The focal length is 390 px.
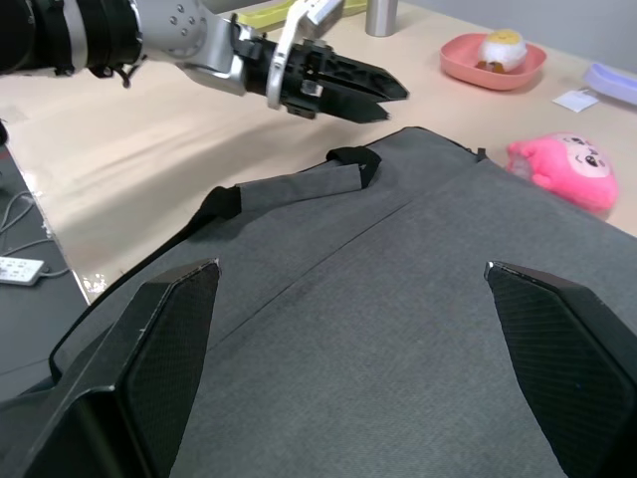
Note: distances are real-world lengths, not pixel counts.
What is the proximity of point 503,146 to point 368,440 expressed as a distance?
351 mm

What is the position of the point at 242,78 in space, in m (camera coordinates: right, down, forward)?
(-0.066, -0.140, 0.343)

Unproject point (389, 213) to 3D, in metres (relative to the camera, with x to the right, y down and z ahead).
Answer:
(0.058, -0.018, 0.315)

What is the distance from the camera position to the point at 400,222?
0.31m

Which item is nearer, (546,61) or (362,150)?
(362,150)

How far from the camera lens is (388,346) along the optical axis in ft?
0.77

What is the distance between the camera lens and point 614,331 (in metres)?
0.07

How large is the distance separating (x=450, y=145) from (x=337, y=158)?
0.12 meters

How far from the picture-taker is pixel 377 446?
198mm

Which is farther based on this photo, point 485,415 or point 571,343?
point 485,415

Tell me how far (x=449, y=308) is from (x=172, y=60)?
290mm

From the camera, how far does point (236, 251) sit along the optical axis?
29.1 cm

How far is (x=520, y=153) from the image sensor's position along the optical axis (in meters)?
0.38

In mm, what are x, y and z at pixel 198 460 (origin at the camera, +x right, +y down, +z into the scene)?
(-59, 112, 193)

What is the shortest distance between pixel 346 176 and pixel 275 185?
61 mm

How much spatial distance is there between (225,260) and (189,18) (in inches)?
7.52

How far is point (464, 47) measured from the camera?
599 millimetres

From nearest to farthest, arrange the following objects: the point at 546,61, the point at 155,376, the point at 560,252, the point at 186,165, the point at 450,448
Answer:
1. the point at 155,376
2. the point at 450,448
3. the point at 560,252
4. the point at 186,165
5. the point at 546,61

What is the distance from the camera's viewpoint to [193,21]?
30.5cm

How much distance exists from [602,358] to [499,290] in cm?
3.8

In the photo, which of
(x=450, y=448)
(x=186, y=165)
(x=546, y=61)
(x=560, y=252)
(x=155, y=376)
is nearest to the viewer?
(x=155, y=376)

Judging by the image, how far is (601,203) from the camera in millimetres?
342
